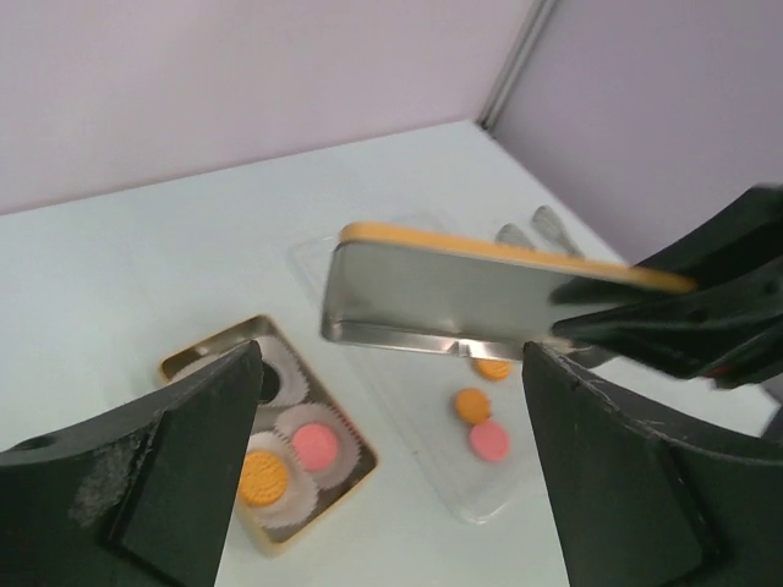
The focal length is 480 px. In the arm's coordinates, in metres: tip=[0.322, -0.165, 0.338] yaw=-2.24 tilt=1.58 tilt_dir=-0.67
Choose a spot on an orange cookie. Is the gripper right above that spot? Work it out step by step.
Orange cookie: at (264, 476)
Where the gripper would land: (286, 567)
Gap right in the image ≈ -0.029 m
Gap up in the image ≈ 0.066 m
Image right, in the arm's axes = (cos(yaw), sin(yaw)) = (cos(-2.24), sin(-2.24)) = (-0.620, -0.784)
Image up, in the arm's axes = (-sin(yaw), cos(yaw)) = (0.784, -0.620)
Move = gap right * image right + gap up * image up = -0.029 * (-0.620, -0.784) + 0.066 * (0.784, -0.620) = (0.070, -0.018) m
Goal = tip + move = (0.322, -0.165) + (0.070, -0.018) = (0.392, -0.183) m
Length of the move = sqrt(0.070^2 + (-0.018)^2) = 0.072 m
Lined up (within 0.02 m)? 0.072 >= 0.02, so no
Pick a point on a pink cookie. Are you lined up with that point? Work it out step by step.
Pink cookie: at (491, 443)
Where the gripper would land: (286, 567)
Gap right in the image ≈ 0.201 m
Gap up in the image ≈ 0.127 m
Image right, in the arm's axes = (cos(yaw), sin(yaw)) = (cos(-2.24), sin(-2.24)) = (-0.620, -0.784)
Image up, in the arm's axes = (-sin(yaw), cos(yaw)) = (0.784, -0.620)
Move = gap right * image right + gap up * image up = 0.201 * (-0.620, -0.784) + 0.127 * (0.784, -0.620) = (-0.025, -0.236) m
Goal = tip + move = (0.322, -0.165) + (-0.025, -0.236) = (0.297, -0.401) m
Length of the move = sqrt((-0.025)^2 + (-0.236)^2) = 0.237 m
Lined up (within 0.02 m)? 0.237 >= 0.02, so no
